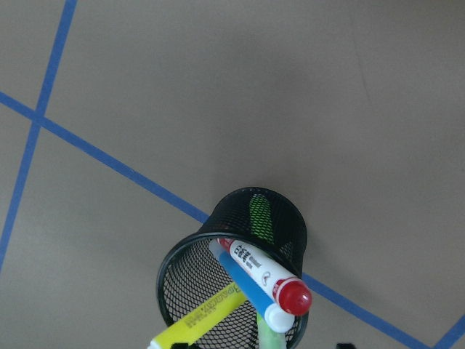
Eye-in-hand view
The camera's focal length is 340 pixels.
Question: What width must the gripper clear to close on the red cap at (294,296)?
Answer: around 1.4 cm

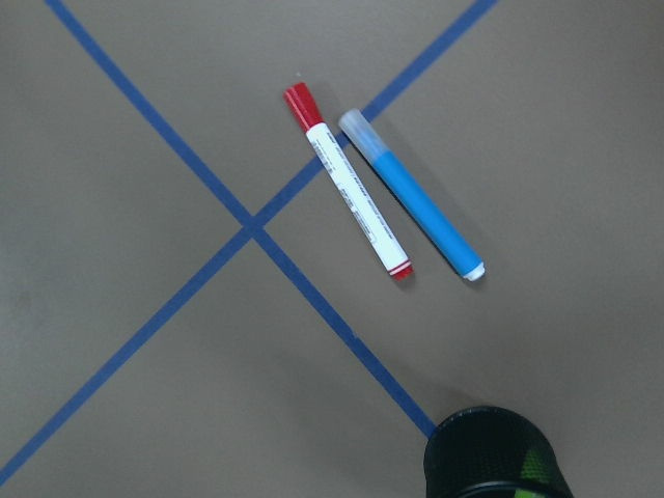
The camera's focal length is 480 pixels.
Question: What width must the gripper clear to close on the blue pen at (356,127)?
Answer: around 1.5 cm

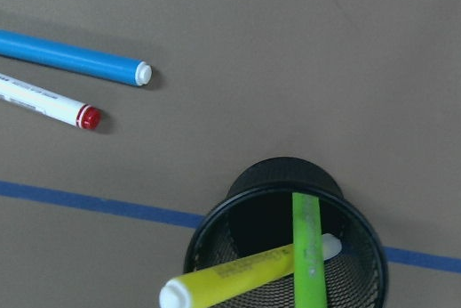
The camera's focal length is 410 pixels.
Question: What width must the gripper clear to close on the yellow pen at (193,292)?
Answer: around 1.5 cm

